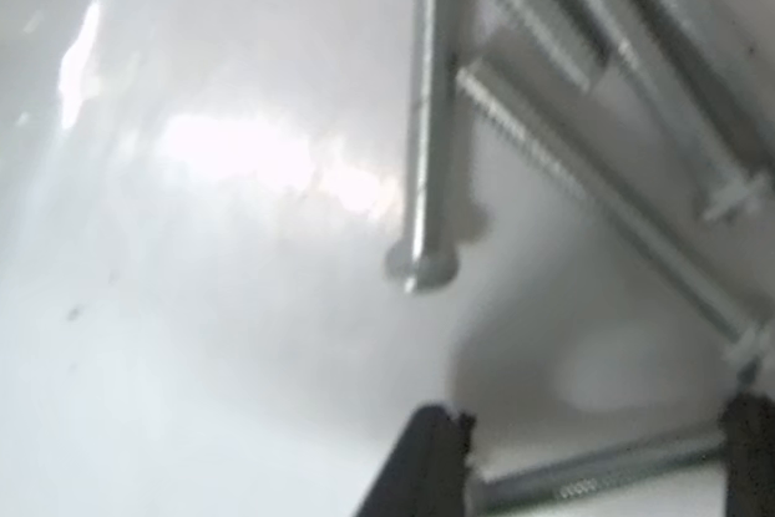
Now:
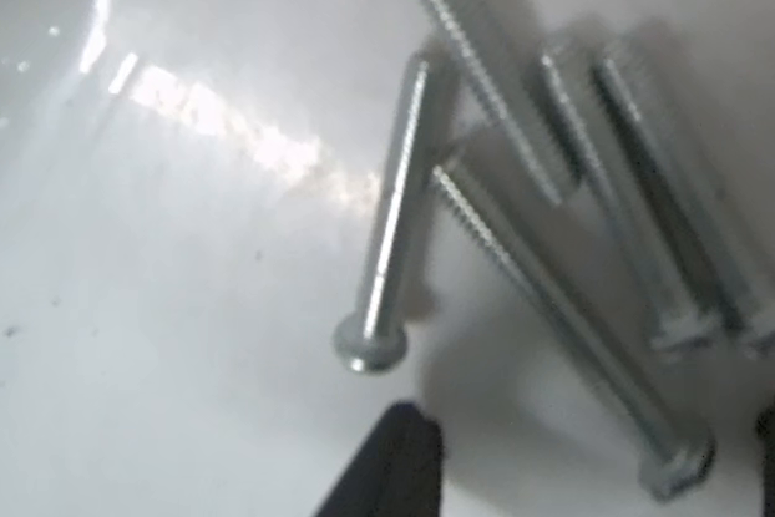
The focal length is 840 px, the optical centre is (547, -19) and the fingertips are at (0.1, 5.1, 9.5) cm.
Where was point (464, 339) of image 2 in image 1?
[514, 247]
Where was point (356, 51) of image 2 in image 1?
out of view
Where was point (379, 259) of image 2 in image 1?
[417, 177]
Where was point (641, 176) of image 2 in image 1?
[666, 46]
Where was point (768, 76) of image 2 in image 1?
out of view
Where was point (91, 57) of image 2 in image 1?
[108, 14]
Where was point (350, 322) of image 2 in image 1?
[399, 246]
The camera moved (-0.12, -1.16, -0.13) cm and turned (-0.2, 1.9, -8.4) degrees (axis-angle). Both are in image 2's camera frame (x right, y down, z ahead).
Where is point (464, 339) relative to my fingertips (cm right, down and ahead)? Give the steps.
In image 1: (514, 247)
Lens distortion: small
Corrected for the turn = (514, 247) rotated by (0.2, -1.9, 8.4) degrees = (448, 235)
Shift in y = 235 - 339 = -104 px
Pixels from centre = 235 - (-19) = 254 px
Depth = (focal length * move down - pixels from centre * move ahead) / shift = (840 * (-1.16) - 254 * (-0.13)) / (-104) = (-974.4 - (-33.02)) / (-104) = -941.38 / (-104) = 9.1 cm
Right of the camera: about -0.9 cm
Down from the camera: about 3.6 cm
Offset = (right, down, depth) - fingertips = (-0.9, 3.6, 9.1) - (0.1, 5.1, 9.5) = (-1.0, -1.5, -0.4) cm
Would the fingertips close on that exact spot? maybe
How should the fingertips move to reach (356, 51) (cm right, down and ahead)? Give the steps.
In image 1: out of view, so can't triangulate
Estimated depth: about 8.7 cm
Right of the camera = (x - centre x) * depth / focal length = (356 - 547) * 8.7 / 840 = -2.0 cm
Down from the camera = (y - centre y) * depth / focal length = (51 - (-19)) * 8.7 / 840 = 0.7 cm
Offset = (right, down, depth) - fingertips = (-2.0, 0.7, 8.7) - (0.1, 5.1, 9.5) = (-2.1, -4.4, -0.8) cm
Would the fingertips close on that exact spot? no
